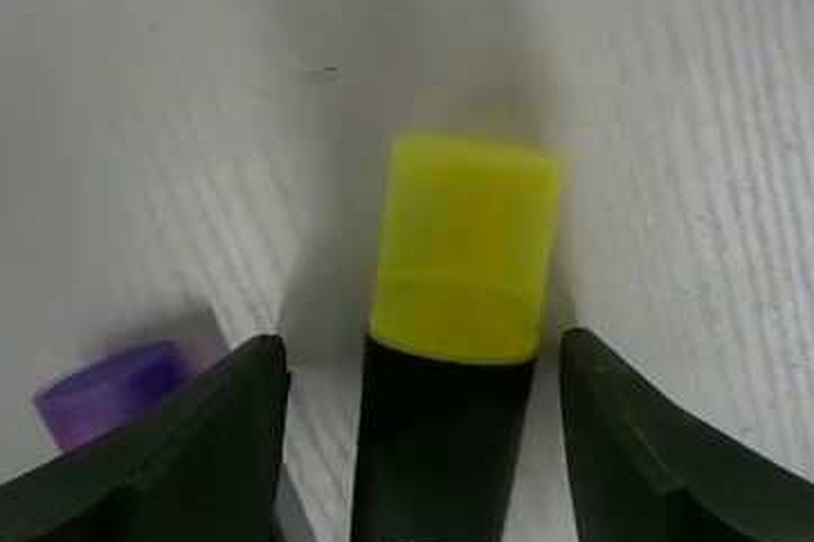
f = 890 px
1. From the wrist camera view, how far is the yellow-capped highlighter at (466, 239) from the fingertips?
27 millimeters
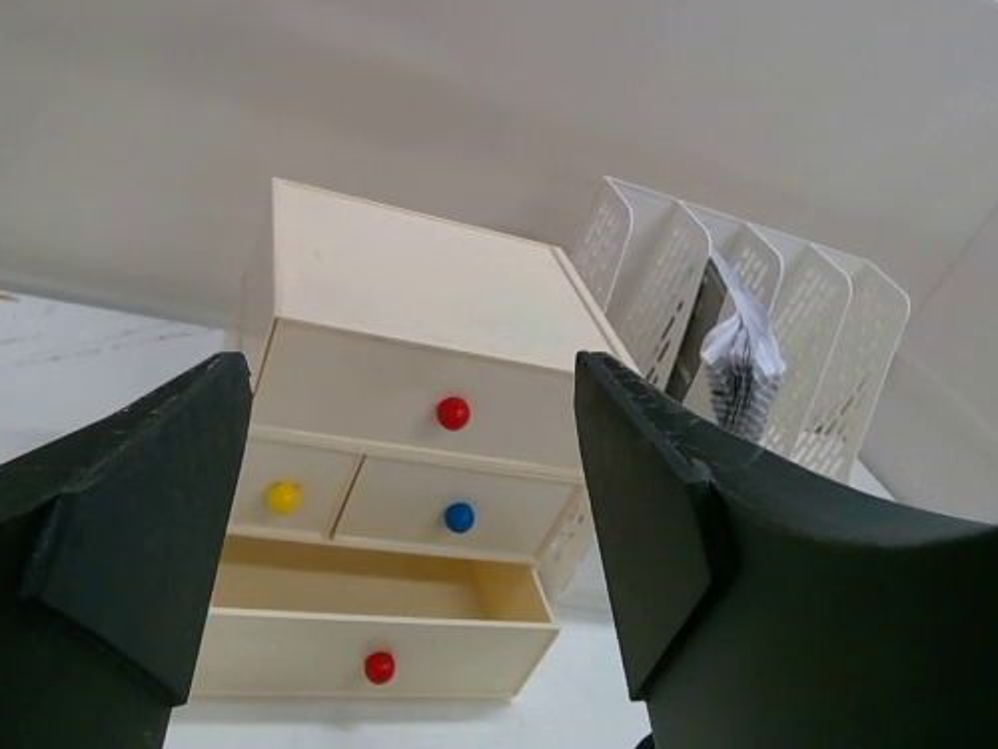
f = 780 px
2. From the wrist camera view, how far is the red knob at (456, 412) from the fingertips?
299 millimeters
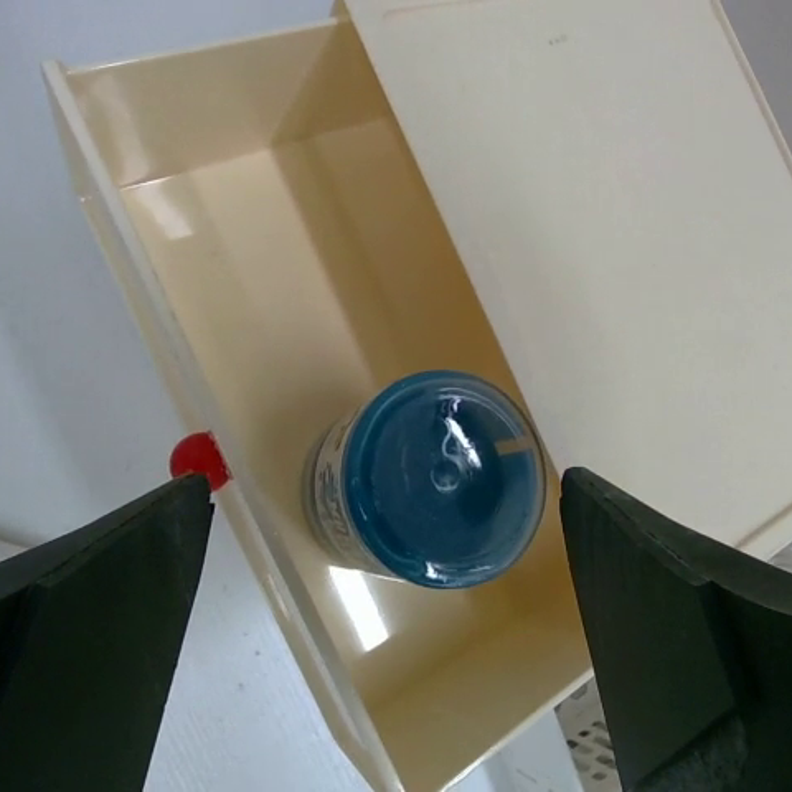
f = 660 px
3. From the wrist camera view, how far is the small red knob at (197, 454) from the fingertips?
75 millimeters
